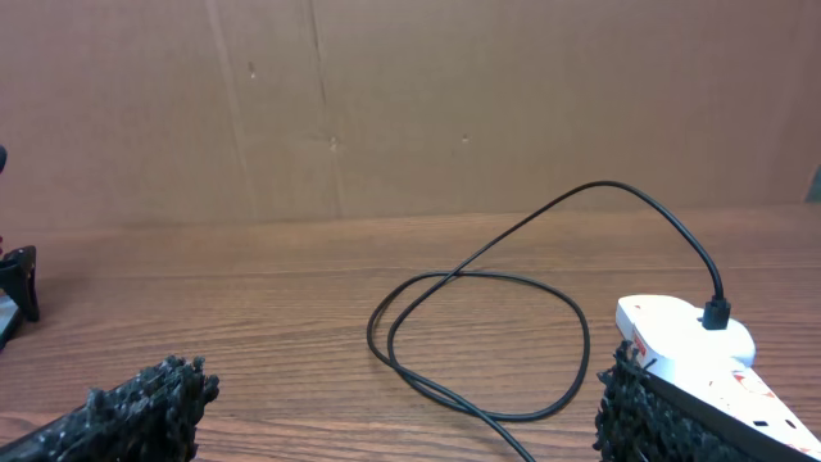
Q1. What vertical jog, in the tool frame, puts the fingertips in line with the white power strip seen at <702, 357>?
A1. Move the gripper 11.6 centimeters down.

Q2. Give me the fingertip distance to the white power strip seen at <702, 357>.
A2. It's 26.4 centimeters.

